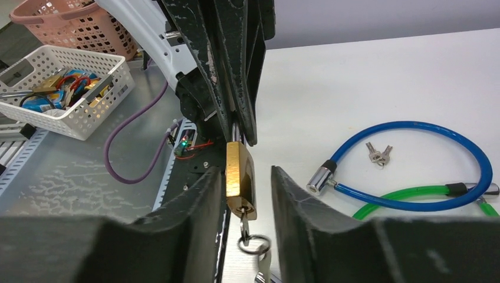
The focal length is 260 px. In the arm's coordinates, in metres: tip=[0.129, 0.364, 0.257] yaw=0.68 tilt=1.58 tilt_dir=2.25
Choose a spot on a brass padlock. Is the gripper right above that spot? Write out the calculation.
Brass padlock: pixel (240, 177)
Where the gripper would land: (246, 170)
Gap right in the image ≈ 0.000 m
Gap up in the image ≈ -0.016 m
Image right, in the arm's axes = (cos(yaw), sin(yaw)) = (cos(0.68), sin(0.68)) = (0.778, 0.629)
Image up, in the arm's axes = (-sin(yaw), cos(yaw)) = (-0.629, 0.778)
Move = gap right * image right + gap up * image up = 0.000 * (0.778, 0.629) + (-0.016) * (-0.629, 0.778) = (0.010, -0.012) m
Target = tip + move = (0.129, 0.364) + (0.010, -0.012) = (0.139, 0.352) m
Distance to move = sqrt(0.010^2 + (-0.012)^2) = 0.016 m
Lined up (within 0.02 m)? 0.016 < 0.02, so yes
